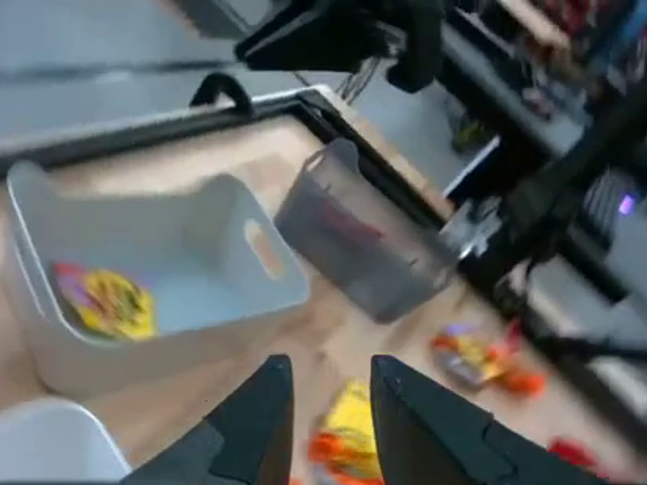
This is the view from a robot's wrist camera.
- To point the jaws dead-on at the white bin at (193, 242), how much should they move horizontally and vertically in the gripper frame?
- 9.7cm to the left and 6.6cm down.
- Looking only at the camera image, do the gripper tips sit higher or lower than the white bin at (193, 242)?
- Lower.
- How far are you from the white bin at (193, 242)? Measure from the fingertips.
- Roughly 37.6cm.
